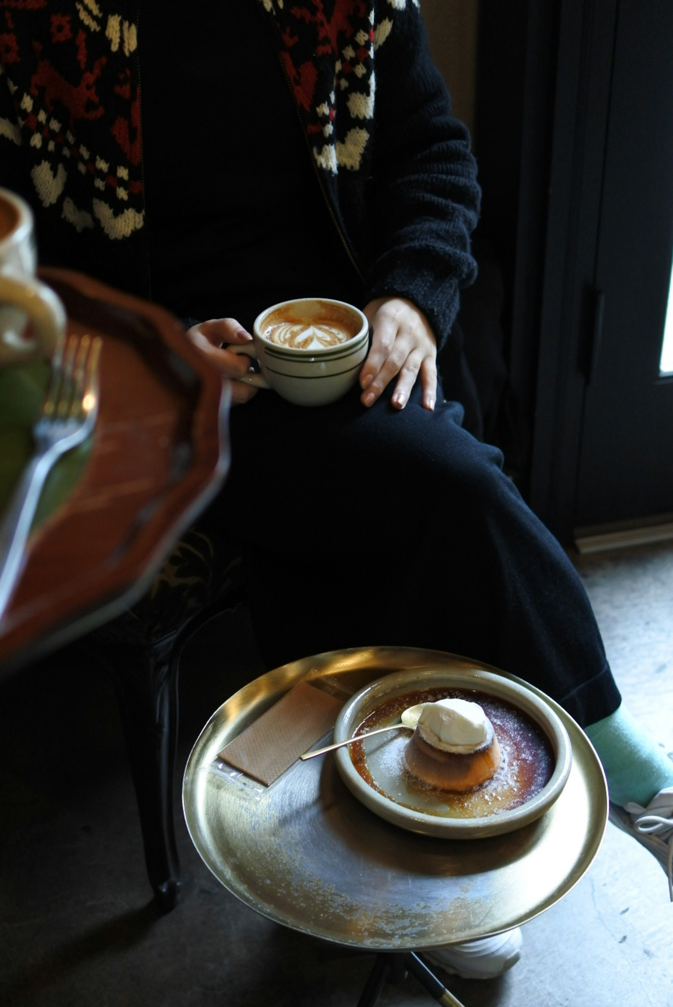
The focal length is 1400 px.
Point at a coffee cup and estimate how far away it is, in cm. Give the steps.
Location: (307, 349)
Endpoints: (228, 348), (368, 337)
Span in pixels = sqrt((368 - 228)^2 + (348 - 337)^2) = 140 px
True span ≈ 14.5 cm
Depth = focal length * true span / span in pixels = 1400 * 14.5 / 140 = 145.0 cm
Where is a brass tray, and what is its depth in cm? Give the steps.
Location: (367, 853)
Endpoints: (182, 792), (584, 871)
Span in pixels = sqrt((584 - 182)^2 + (871 - 792)^2) = 410 px
True span ≈ 34.7 cm
Depth = focal length * true span / span in pixels = 1400 * 34.7 / 410 = 118.5 cm
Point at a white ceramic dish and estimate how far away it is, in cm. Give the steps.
Location: (401, 737)
Endpoints: (335, 739), (570, 763)
Span in pixels = sqrt((570 - 335)^2 + (763 - 739)^2) = 236 px
True span ≈ 21.1 cm
Depth = focal length * true span / span in pixels = 1400 * 21.1 / 236 = 125.2 cm
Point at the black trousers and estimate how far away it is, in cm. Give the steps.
Location: (402, 545)
Endpoints: (233, 448), (617, 690)
Span in pixels = sqrt((617 - 233)^2 + (690 - 448)^2) = 454 px
True span ≈ 48.4 cm
Depth = focal length * true span / span in pixels = 1400 * 48.4 / 454 = 149.3 cm
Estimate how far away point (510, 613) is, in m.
1.402
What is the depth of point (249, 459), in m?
1.551
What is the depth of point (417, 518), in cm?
148.4
